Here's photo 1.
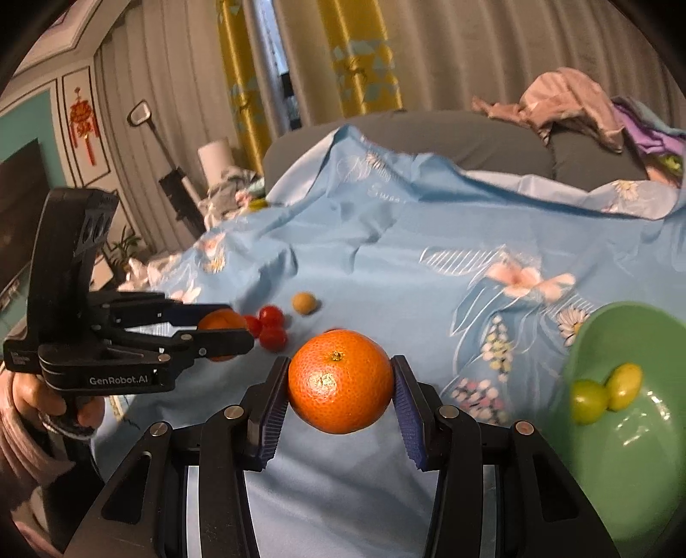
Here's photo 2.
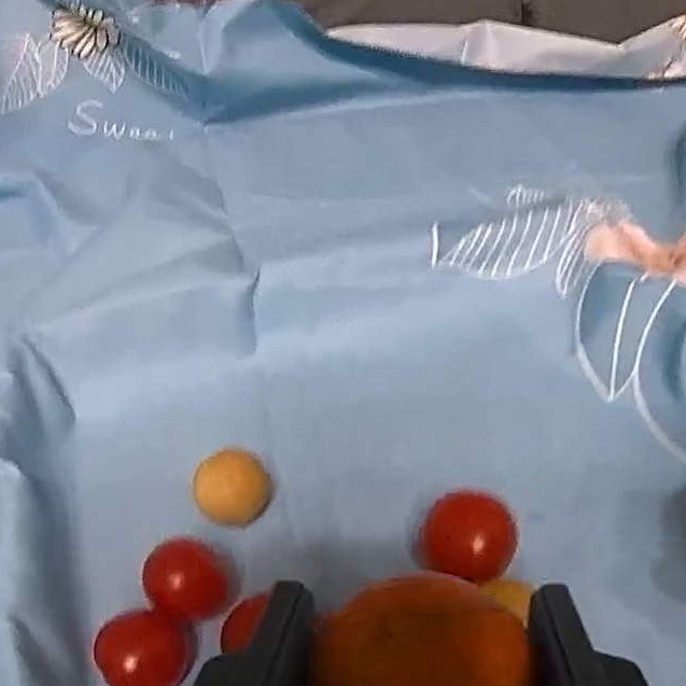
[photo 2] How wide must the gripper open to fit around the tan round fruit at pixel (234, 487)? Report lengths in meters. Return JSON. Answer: {"estimate_m": 0.026}
